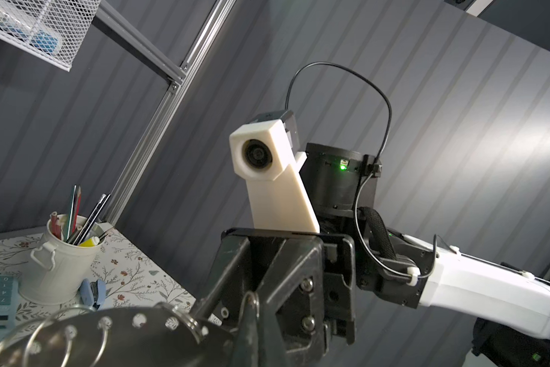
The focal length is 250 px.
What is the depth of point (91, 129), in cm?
57.9
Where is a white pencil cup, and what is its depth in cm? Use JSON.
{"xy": [55, 272], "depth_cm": 41.5}
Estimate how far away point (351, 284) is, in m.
0.170
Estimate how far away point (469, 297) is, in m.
0.272
